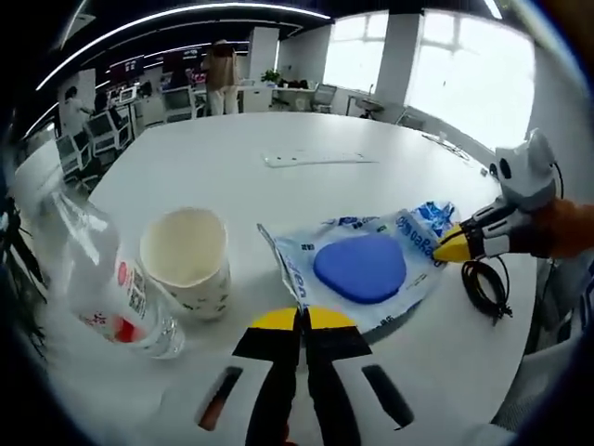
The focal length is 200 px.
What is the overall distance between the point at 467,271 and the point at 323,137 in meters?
0.520

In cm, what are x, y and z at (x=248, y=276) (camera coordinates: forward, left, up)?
(18.8, 5.6, -5.6)

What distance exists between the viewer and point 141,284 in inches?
3.12

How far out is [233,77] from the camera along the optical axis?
1.756m

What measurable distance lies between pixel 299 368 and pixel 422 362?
0.121 metres

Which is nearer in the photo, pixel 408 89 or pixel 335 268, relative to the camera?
pixel 335 268

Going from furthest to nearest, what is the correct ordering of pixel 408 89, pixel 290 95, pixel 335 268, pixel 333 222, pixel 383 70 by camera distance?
pixel 290 95
pixel 383 70
pixel 408 89
pixel 333 222
pixel 335 268

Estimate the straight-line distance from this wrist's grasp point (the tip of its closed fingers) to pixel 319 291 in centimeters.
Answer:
3.2

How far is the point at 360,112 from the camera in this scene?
2.713m

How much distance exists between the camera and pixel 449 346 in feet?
0.445

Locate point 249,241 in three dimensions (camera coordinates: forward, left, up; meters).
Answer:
(0.224, 0.063, -0.023)

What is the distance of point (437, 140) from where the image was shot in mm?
1163

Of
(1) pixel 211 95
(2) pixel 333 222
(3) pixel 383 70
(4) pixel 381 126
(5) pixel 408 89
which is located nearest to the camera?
(2) pixel 333 222

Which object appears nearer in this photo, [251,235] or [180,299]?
[180,299]

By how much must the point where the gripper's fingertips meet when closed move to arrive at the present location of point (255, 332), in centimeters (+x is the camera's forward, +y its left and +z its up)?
(-4.2, 2.0, -0.3)

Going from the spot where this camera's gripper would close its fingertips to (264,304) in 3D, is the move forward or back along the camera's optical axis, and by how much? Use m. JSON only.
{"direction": "forward", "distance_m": 0.043}

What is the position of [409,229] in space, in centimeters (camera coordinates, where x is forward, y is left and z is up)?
(22.1, -13.4, -1.0)

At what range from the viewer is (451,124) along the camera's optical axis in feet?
5.468

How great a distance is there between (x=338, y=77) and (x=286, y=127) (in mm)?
3900

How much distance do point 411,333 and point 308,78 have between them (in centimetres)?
560.5

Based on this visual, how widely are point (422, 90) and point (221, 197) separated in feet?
9.582

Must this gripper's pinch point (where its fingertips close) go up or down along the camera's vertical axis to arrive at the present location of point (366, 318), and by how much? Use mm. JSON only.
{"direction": "down", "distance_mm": 26}

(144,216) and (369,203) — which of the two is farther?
(369,203)

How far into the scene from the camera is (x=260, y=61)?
13.182 ft

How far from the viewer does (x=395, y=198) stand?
34.7cm

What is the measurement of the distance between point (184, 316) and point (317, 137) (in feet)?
1.841

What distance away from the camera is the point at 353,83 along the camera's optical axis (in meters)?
2.993
